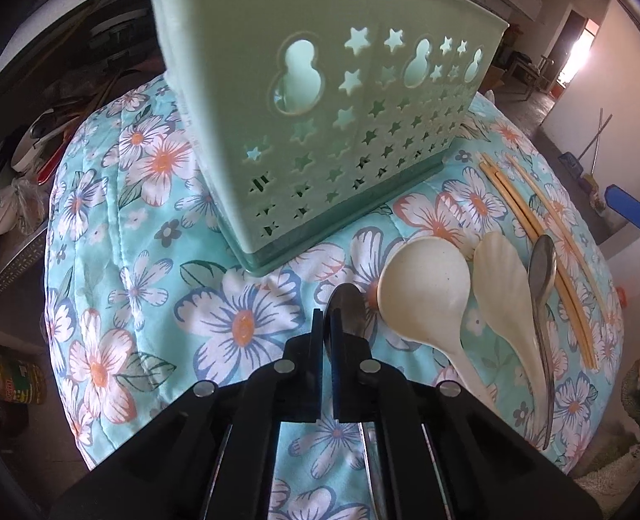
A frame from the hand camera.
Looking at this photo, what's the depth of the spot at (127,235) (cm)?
13.3 centimetres
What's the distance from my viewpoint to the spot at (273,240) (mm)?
130 millimetres
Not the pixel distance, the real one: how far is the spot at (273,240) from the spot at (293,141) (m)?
0.057 metres
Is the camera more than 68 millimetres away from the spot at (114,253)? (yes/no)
Yes
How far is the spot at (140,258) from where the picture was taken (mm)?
129 millimetres
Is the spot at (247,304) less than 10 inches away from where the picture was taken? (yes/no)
Yes
